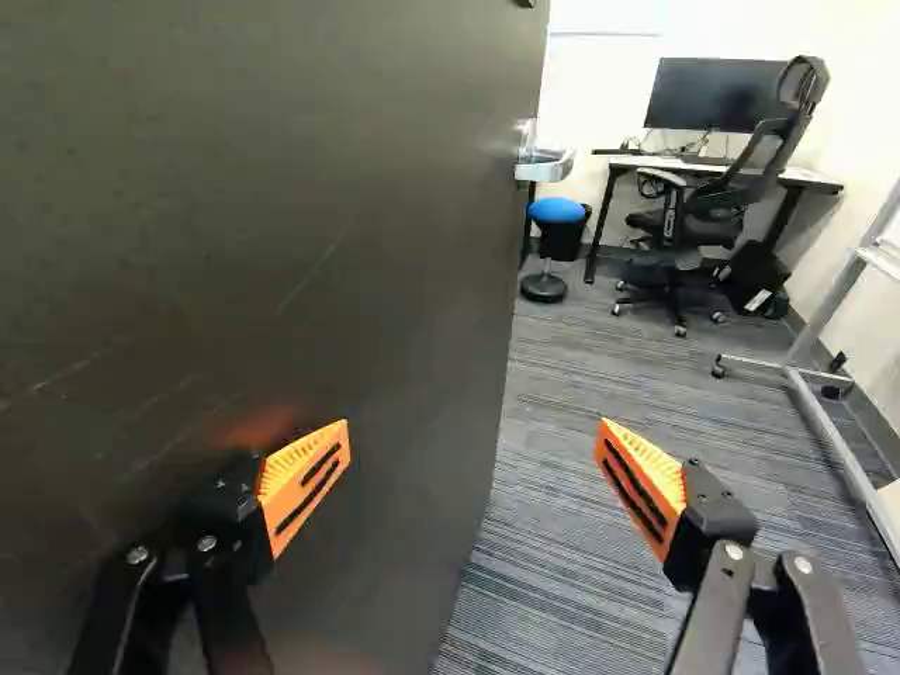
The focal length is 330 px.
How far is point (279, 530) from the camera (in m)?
0.126
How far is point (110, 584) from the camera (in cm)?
8.9
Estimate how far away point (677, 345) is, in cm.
181.4
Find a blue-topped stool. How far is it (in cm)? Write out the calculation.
Pixel: (560, 218)
Edges: (532, 300), (563, 198)
Size in the image = √((563 - 532)² + (300 - 198)²) = 107 px
Actual size ≈ 61.2 cm
Depth = focal length · actual size / size in the image = 330 · 61.2 / 107 = 188.7 cm
